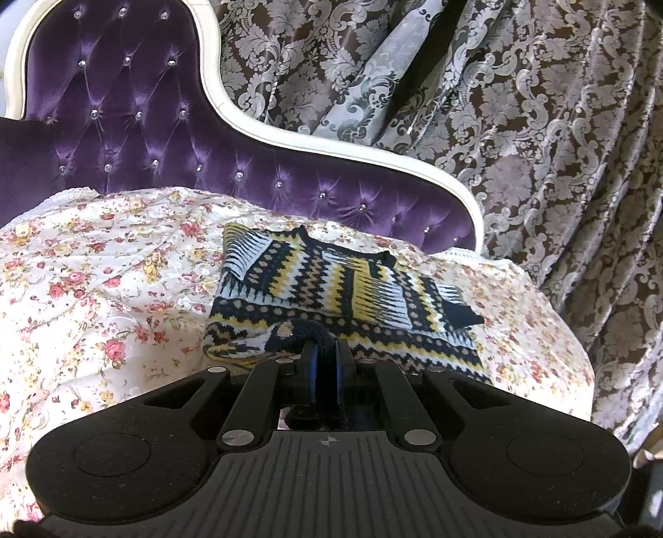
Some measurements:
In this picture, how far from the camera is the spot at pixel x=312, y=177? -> about 63 centimetres
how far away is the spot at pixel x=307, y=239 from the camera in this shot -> about 53 centimetres
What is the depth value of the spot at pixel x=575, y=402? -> about 41 centimetres
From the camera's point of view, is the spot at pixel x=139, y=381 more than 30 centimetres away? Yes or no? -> no
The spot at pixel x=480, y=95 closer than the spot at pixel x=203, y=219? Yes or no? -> no
